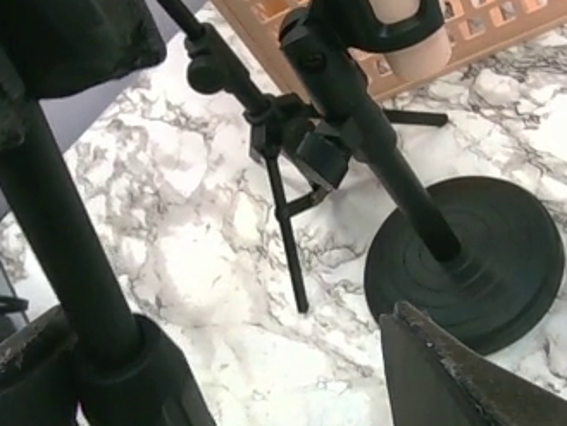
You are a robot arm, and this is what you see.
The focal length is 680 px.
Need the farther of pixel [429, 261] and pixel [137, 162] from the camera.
The farther one is pixel [137, 162].
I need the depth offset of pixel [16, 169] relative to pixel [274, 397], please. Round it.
Looks like -31 cm.
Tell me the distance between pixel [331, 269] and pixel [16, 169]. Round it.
approx 35 cm
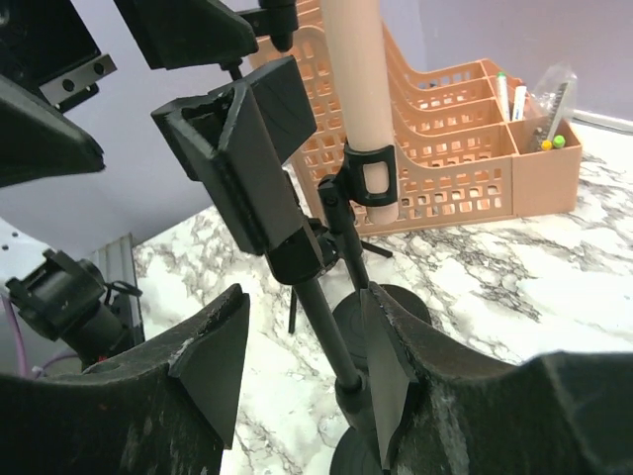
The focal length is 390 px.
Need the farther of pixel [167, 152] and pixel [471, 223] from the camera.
The farther one is pixel [167, 152].
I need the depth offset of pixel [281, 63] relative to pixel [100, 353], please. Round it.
Looks like -37 cm.
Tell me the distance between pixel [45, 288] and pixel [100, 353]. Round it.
approx 12 cm
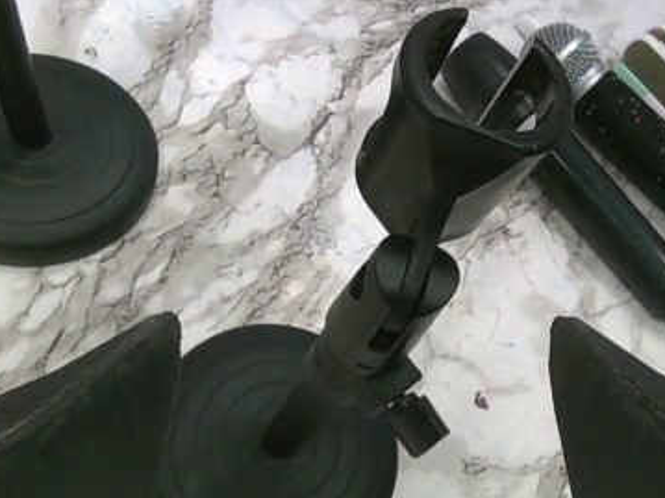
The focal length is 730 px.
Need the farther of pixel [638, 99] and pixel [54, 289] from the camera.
The farther one is pixel [638, 99].
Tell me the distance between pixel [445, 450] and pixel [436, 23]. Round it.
approx 24 cm
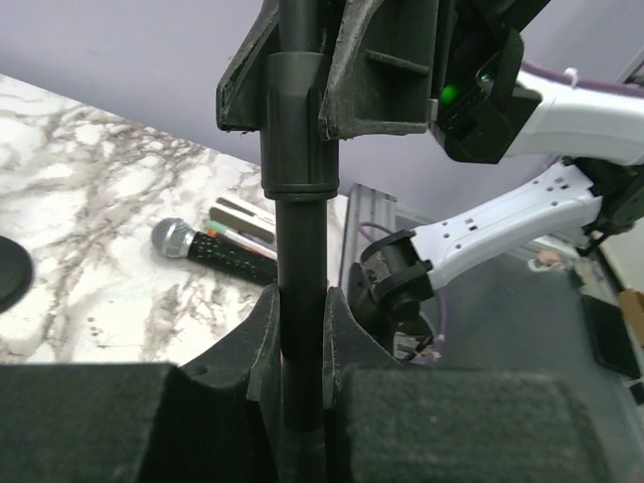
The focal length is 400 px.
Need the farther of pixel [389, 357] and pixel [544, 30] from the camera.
The farther one is pixel [544, 30].
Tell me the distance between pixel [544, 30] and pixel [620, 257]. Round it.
approx 233 cm
